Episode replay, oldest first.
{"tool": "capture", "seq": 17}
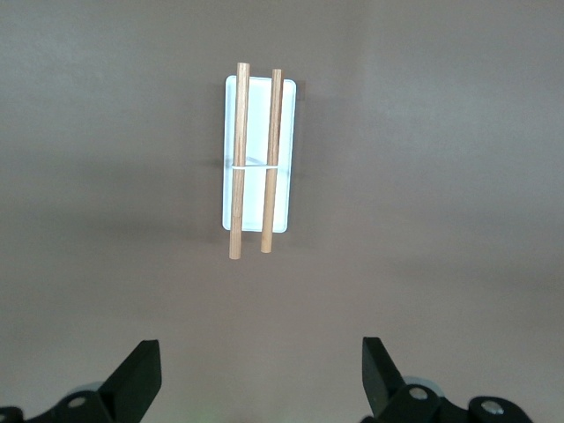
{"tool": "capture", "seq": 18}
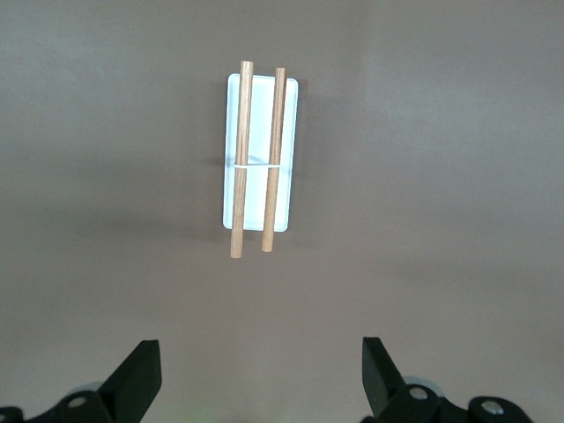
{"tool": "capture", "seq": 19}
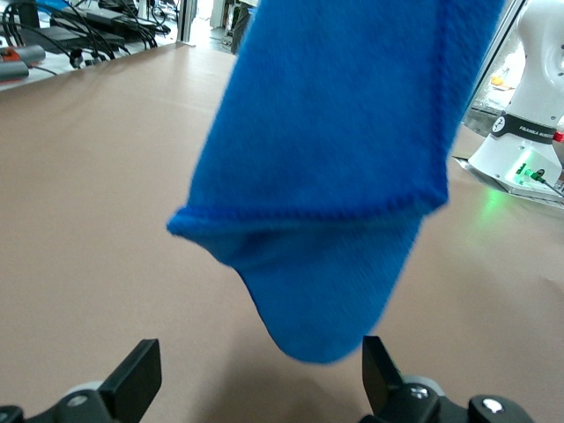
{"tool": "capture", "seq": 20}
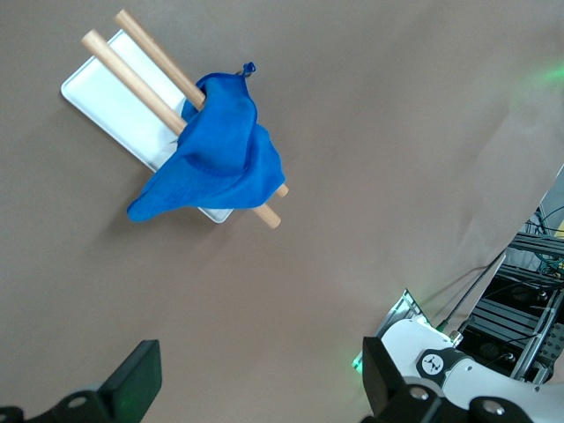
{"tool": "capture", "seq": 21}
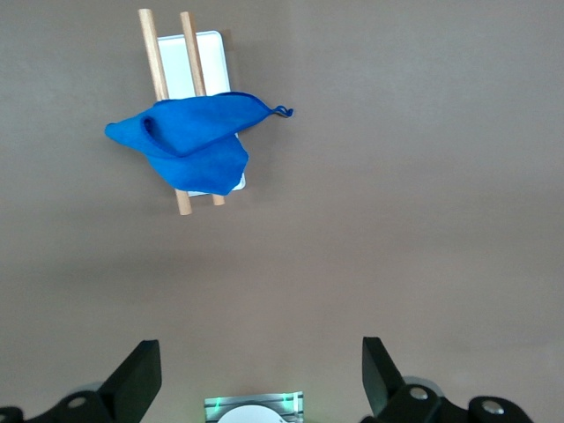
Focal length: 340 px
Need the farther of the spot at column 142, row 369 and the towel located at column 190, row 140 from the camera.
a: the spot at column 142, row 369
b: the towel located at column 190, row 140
b: the towel located at column 190, row 140
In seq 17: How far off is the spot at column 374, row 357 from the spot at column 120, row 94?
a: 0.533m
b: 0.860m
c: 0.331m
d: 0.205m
a: 0.533m
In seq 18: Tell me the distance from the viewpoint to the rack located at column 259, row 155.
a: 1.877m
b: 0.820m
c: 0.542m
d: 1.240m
c: 0.542m
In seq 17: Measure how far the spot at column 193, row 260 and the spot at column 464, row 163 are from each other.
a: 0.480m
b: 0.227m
a: 0.480m
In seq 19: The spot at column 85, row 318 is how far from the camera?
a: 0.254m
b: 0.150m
a: 0.254m
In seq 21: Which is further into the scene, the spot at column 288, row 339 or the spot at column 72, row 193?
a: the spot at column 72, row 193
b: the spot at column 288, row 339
b: the spot at column 288, row 339
